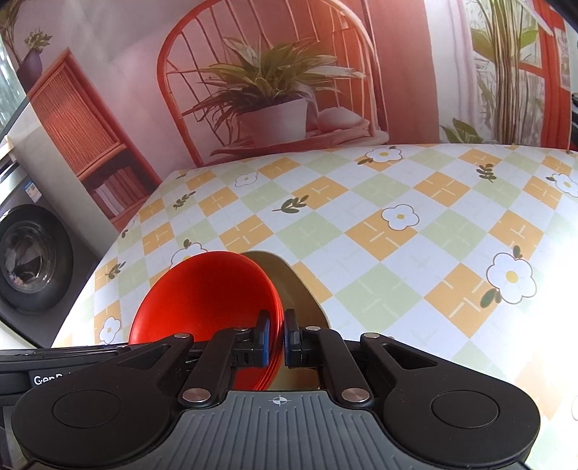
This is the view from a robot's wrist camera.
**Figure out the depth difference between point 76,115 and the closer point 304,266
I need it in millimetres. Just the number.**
167

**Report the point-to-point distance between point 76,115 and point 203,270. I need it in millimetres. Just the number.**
588

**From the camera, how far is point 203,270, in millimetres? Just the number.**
173

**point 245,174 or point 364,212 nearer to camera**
point 364,212

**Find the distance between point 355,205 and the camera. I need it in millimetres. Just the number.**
303

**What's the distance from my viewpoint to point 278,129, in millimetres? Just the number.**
499

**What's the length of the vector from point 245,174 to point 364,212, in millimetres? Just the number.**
224

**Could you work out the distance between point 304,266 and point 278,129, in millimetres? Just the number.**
348

